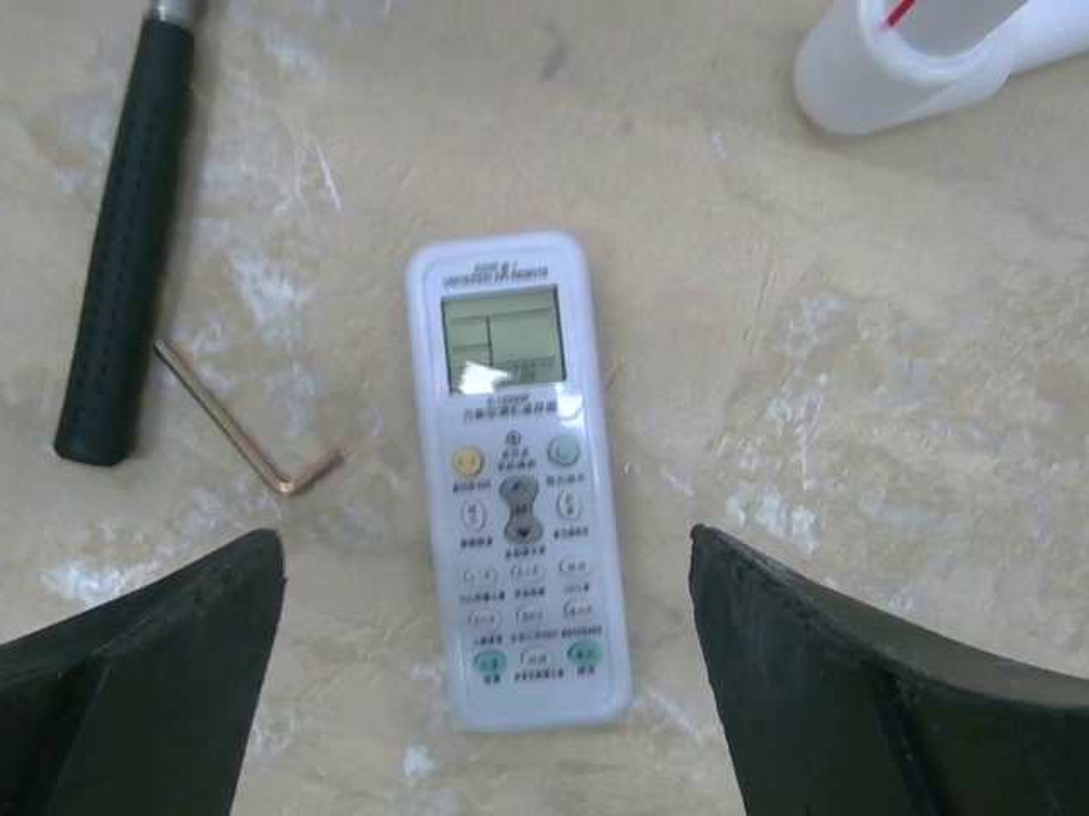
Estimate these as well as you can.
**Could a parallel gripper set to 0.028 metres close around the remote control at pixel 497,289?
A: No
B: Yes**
A

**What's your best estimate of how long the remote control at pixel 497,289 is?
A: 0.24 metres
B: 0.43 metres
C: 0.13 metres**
C

